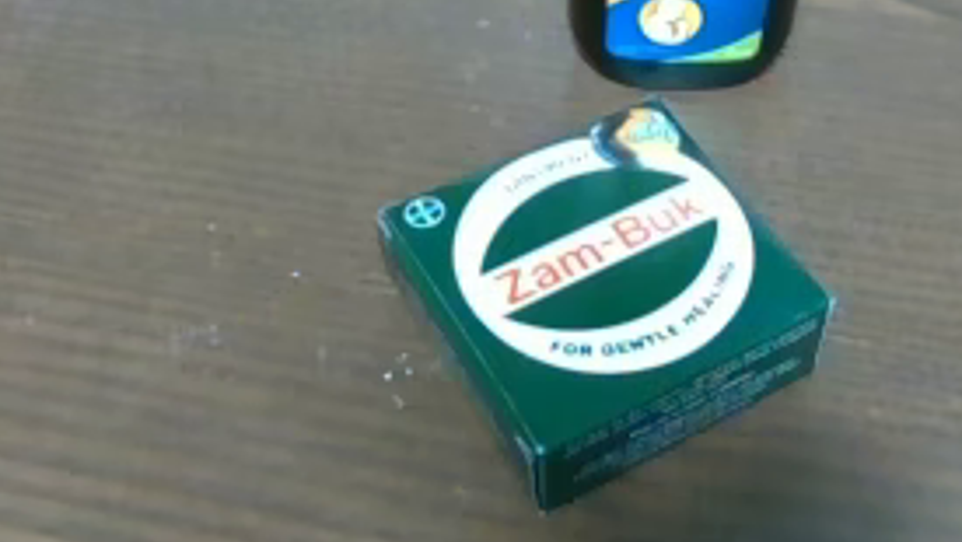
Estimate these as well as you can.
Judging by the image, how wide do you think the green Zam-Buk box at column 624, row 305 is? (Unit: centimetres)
6.2 centimetres
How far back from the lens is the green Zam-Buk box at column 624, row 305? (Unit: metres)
0.209 metres
